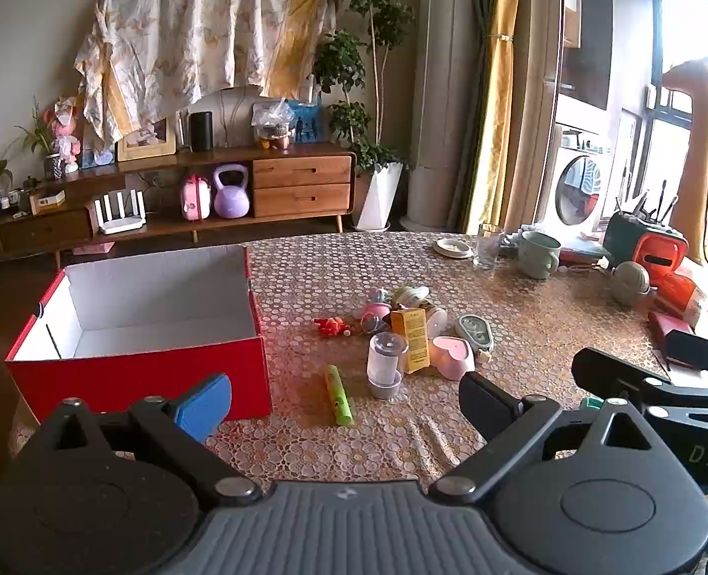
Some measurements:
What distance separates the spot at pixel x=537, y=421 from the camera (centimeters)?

That's 7.7 cm.

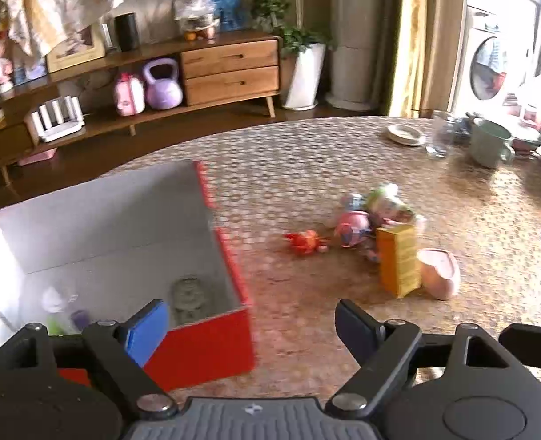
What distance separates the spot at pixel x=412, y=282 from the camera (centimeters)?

That's 32.9 cm.

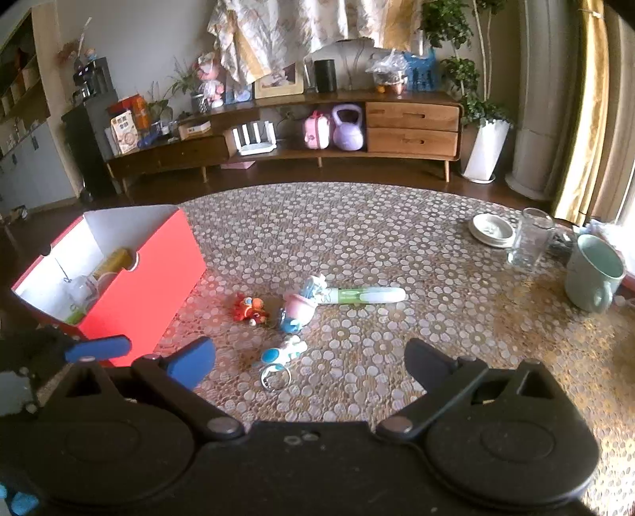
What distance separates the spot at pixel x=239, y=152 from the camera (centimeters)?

That's 173.0 cm.

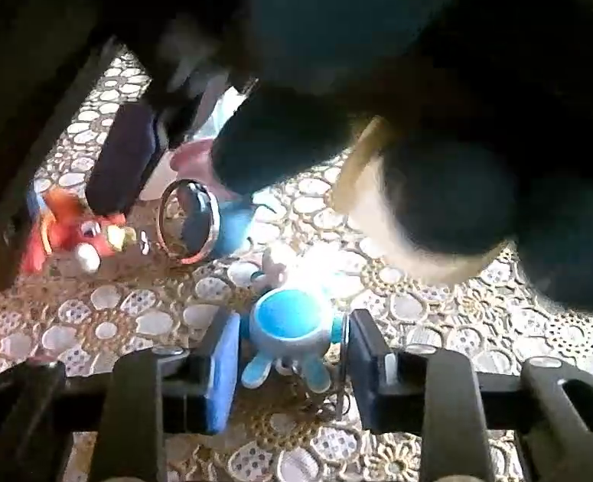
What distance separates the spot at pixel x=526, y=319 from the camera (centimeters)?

That's 17.7 cm.

